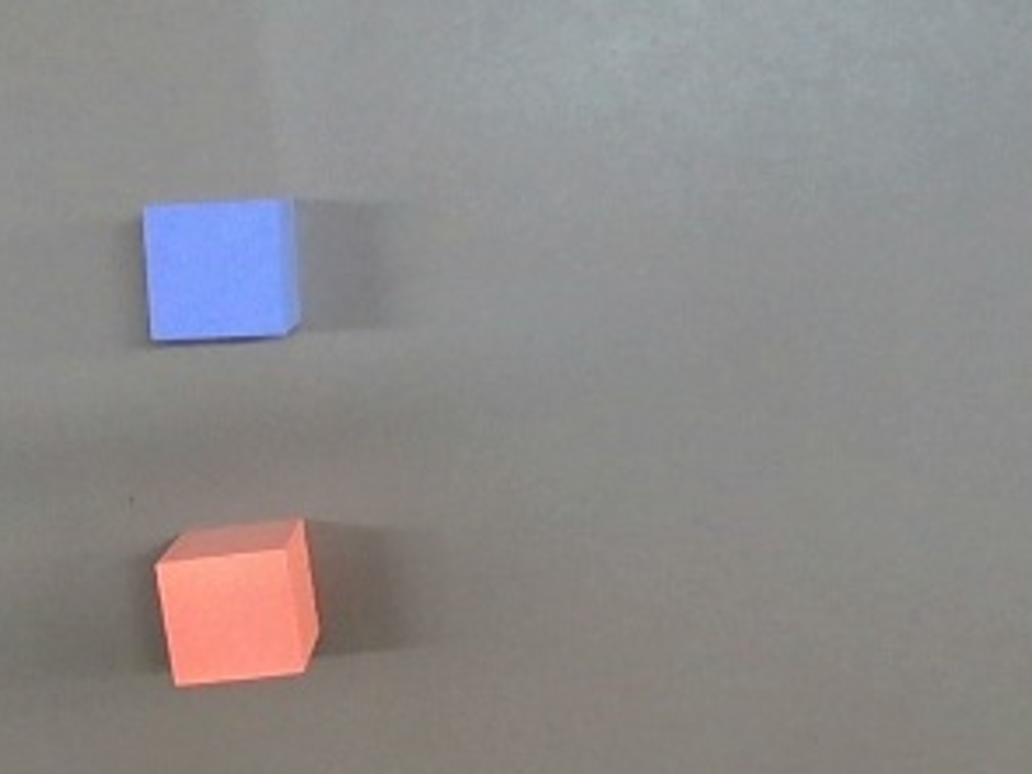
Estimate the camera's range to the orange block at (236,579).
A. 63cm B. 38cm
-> A
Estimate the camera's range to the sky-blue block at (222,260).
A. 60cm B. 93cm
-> A
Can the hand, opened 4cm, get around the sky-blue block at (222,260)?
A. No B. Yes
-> A
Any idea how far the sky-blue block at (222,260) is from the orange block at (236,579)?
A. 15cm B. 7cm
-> A
